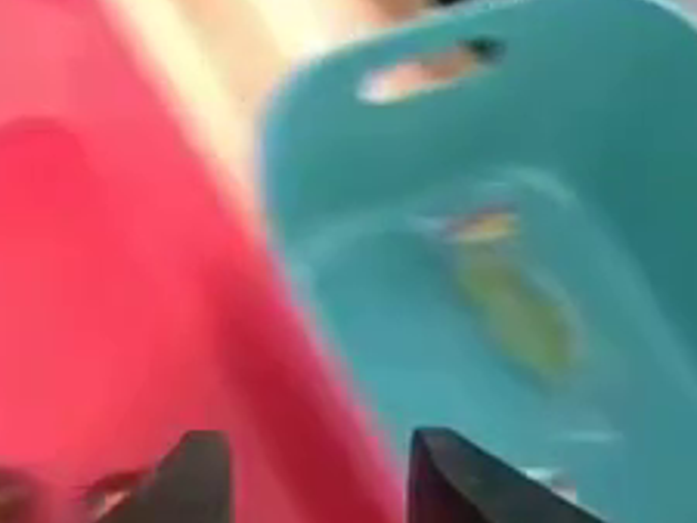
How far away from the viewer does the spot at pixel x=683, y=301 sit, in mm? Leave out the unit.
340
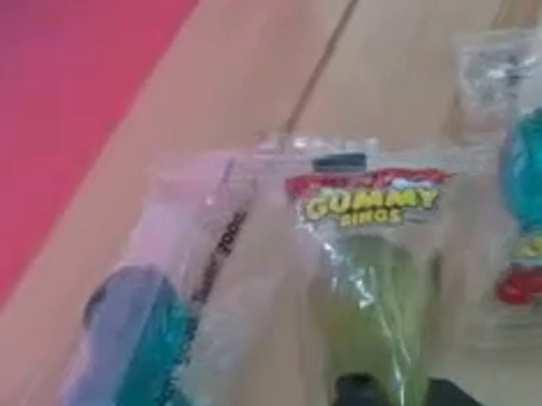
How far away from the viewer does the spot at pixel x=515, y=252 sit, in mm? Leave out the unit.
121
